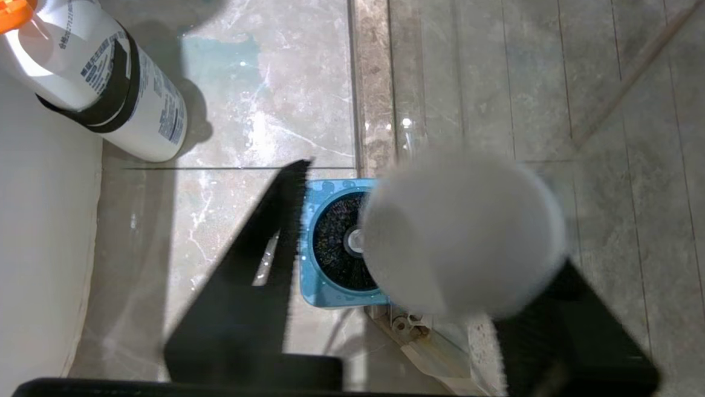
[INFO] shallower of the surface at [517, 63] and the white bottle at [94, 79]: The white bottle at [94, 79]
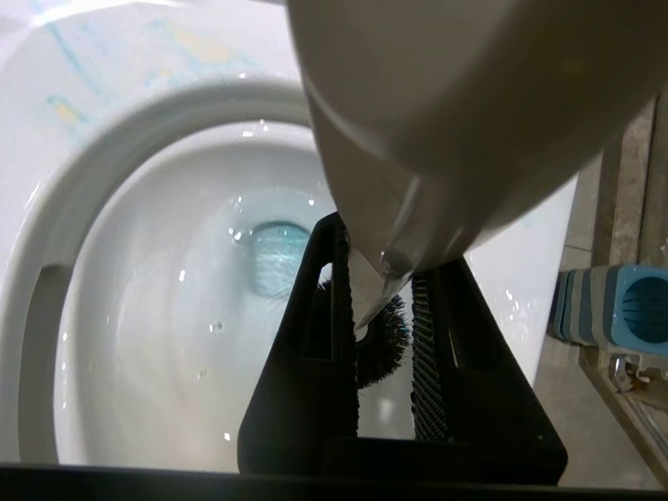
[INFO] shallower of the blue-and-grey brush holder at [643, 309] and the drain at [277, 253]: The drain
